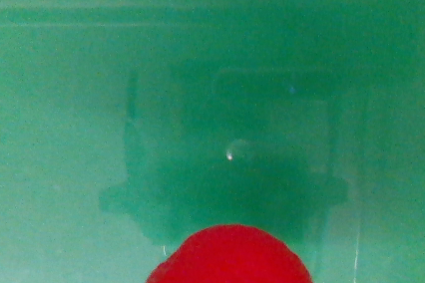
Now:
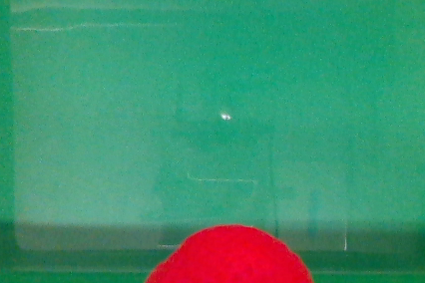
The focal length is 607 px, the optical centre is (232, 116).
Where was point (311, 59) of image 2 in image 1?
out of view
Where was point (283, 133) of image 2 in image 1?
out of view
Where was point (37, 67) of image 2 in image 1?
out of view
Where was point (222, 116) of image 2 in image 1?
out of view
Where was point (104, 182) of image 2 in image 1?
out of view
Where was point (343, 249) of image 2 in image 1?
out of view
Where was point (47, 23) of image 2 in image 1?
out of view
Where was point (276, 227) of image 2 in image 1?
out of view
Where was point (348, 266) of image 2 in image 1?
out of view
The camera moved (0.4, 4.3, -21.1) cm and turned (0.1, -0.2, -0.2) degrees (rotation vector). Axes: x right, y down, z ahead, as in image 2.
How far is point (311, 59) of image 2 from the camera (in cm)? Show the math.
Match in image 1: out of view, so can't triangulate
Estimated depth ≈ 28.6 cm
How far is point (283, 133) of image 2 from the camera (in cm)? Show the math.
Match in image 1: out of view, so can't triangulate
Estimated depth ≈ 28.9 cm
